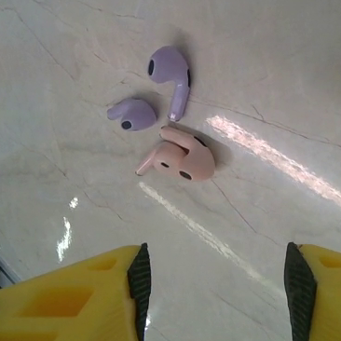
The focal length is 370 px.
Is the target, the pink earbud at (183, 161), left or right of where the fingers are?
Left
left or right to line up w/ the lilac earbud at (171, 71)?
Left
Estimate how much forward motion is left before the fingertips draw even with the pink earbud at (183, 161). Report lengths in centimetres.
~6.6 cm
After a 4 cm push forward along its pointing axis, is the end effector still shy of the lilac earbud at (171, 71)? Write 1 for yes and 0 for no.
1
